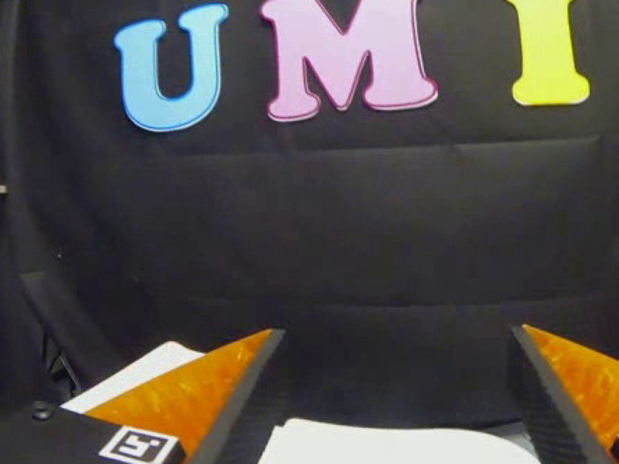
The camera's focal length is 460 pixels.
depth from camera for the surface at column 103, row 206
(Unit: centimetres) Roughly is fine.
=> Approximately 108 centimetres.
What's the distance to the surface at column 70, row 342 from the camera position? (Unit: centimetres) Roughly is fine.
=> Depth: 123 centimetres.
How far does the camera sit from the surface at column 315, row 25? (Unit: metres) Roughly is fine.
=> The camera is 0.83 metres from the surface at column 315, row 25.
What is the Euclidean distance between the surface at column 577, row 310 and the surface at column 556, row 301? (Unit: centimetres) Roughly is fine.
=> 6 centimetres or so.
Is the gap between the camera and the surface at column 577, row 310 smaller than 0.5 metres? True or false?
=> false
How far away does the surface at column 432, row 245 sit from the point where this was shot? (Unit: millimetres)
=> Somewhere near 859 millimetres.
